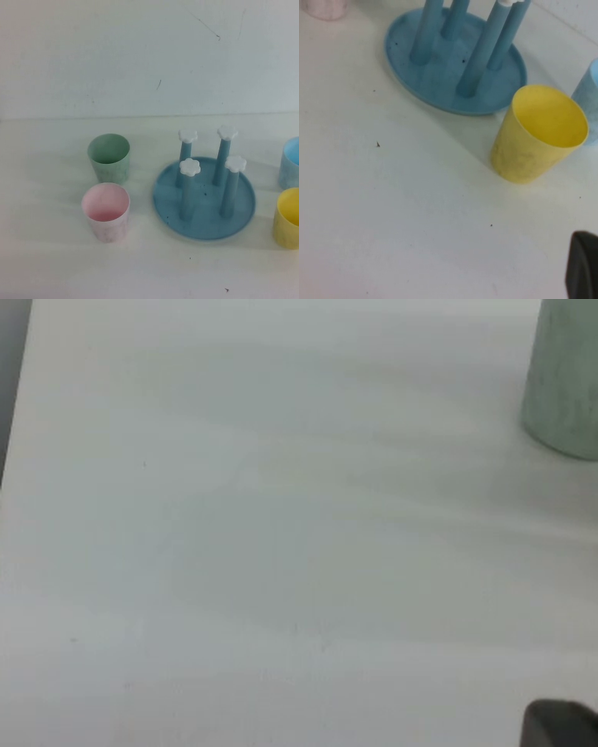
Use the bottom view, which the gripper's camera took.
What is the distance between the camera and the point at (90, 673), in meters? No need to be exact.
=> 0.30 meters
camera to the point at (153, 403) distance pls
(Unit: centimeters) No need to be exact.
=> 44 centimeters
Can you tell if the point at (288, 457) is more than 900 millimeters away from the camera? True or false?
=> false
